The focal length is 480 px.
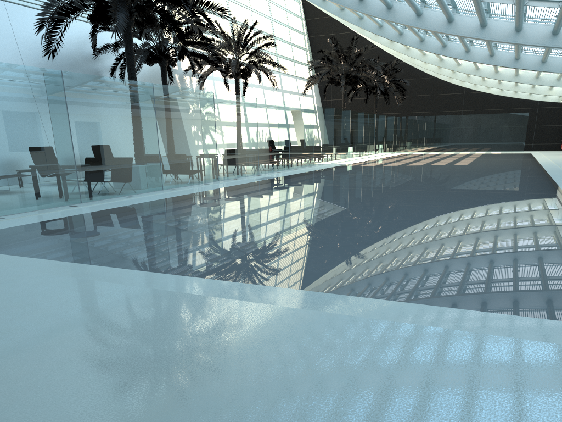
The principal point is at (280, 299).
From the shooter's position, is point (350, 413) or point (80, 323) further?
point (80, 323)

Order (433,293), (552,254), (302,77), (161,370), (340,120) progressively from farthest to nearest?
(302,77)
(340,120)
(552,254)
(433,293)
(161,370)

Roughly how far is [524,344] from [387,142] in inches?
1381

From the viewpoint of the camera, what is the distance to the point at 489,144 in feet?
116

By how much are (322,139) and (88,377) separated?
22.3m

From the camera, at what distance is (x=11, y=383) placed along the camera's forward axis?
2708 millimetres

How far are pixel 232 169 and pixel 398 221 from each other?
943 centimetres

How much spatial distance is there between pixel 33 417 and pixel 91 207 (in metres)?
8.45

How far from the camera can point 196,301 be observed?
402 cm

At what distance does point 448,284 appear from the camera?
177 inches

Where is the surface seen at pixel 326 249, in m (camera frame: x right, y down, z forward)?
(0.57, -0.64, 5.99)

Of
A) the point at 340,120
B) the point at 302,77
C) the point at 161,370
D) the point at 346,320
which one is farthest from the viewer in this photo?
the point at 302,77

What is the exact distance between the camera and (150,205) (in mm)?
10358

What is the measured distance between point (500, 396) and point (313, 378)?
0.98m

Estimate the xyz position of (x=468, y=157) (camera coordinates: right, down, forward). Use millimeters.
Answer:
(11046, -8369, 28201)

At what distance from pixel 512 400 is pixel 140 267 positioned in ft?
13.3

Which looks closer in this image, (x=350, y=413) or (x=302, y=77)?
(x=350, y=413)

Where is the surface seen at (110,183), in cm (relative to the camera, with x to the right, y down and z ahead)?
(-399, -273, 1119)

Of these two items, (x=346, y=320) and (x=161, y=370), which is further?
(x=346, y=320)

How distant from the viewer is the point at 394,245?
20.1 ft

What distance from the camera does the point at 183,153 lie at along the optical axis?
534 inches

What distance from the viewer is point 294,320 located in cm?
355

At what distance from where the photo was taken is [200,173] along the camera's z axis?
14.4 m
